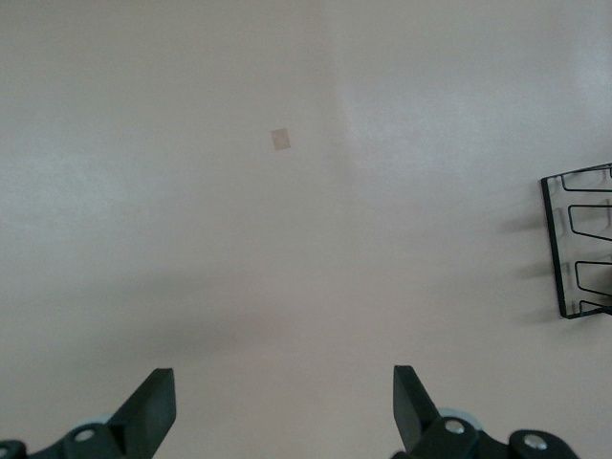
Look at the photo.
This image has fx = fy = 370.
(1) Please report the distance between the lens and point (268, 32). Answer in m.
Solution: It's roughly 0.533 m from the lens.
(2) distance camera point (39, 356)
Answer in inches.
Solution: It's roughly 22.2 in from the lens.
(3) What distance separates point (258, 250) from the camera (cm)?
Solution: About 56.1 cm.
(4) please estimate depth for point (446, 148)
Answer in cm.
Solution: Point (446, 148) sits about 55.6 cm away.
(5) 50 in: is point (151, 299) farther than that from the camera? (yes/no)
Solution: no
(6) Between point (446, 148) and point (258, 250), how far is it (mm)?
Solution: I get 321 mm.
